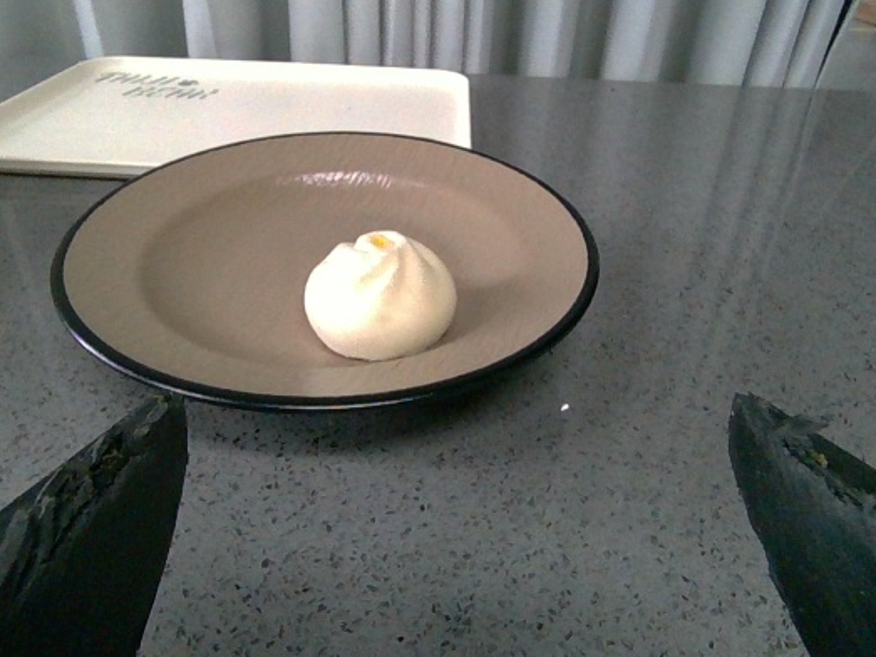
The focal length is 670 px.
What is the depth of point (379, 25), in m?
0.693
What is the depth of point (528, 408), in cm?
26.7
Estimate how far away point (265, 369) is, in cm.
22.1
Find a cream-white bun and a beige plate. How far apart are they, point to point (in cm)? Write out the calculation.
Cream-white bun: pixel (381, 295), depth ≈ 23.7 cm
Beige plate: pixel (188, 247), depth ≈ 31.9 cm
Difference across the image ≈ 9.5 cm
Depth difference = 31.9 - 23.7 = 8.2 cm
Distance = √(difference across the image² + depth difference²) = √(9.5² + 8.2²) = 12.5 cm
